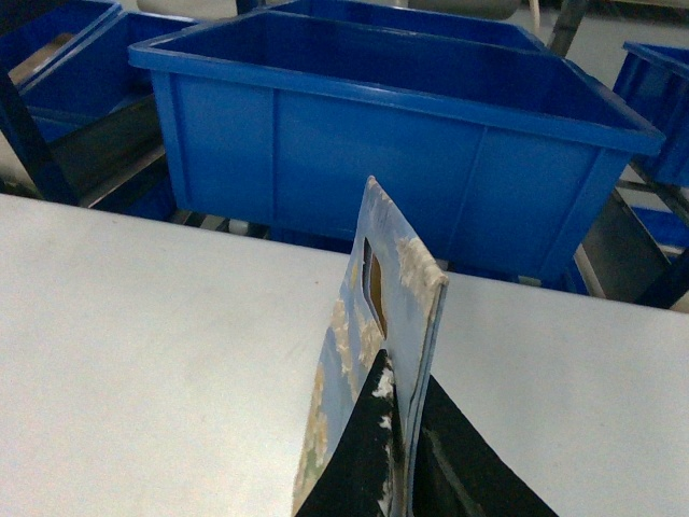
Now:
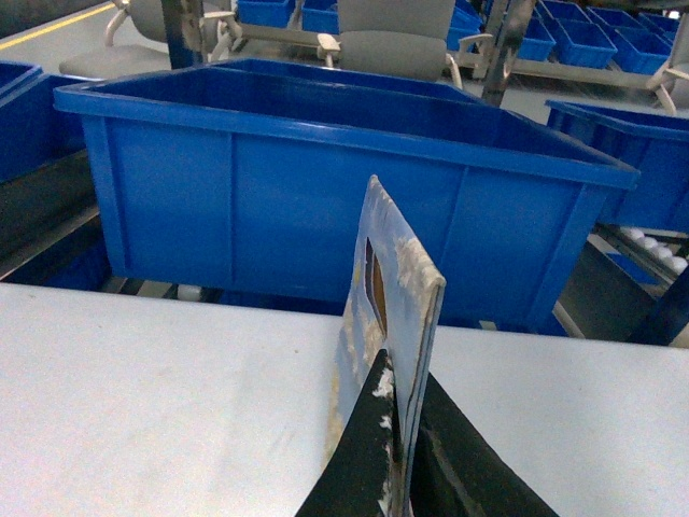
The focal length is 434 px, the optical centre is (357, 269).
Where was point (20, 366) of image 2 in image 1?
[106, 276]
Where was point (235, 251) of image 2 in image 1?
[276, 193]
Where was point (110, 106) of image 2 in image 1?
[173, 62]
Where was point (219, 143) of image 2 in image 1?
[264, 97]
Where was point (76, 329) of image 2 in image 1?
[147, 250]
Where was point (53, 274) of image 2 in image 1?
[131, 203]
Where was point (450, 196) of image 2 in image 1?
[470, 153]
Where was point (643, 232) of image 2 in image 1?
out of view
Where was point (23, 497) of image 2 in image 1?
[110, 367]
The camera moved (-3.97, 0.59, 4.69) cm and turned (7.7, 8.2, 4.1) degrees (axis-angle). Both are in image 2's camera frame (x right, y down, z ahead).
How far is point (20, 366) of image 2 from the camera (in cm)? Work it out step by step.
Match in image 1: (106, 276)
Lens distortion: small
Corrected for the turn = (106, 276) rotated by (-7.7, -8.2, -4.1) degrees = (14, 361)
Shift in x = 14 − 20 = -6 px, too small to triangulate
Depth by eye ≈ 28.0 cm
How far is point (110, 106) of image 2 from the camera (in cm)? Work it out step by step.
Match in image 1: (173, 62)
Lens distortion: small
Corrected for the turn = (173, 62) rotated by (-7.7, -8.2, -4.1) degrees = (94, 133)
Shift in y = 133 − 106 = 27 px
Pixels from centre = 133 − 269 = -136 px
Depth = (focal length × move down − pixels from centre × move ahead) ÷ shift = (434 × 0.59 − (-136) × 4.69) ÷ 27 = (256.06 − (-637.84)) ÷ 27 = 893.9 ÷ 27 = 33.1 cm
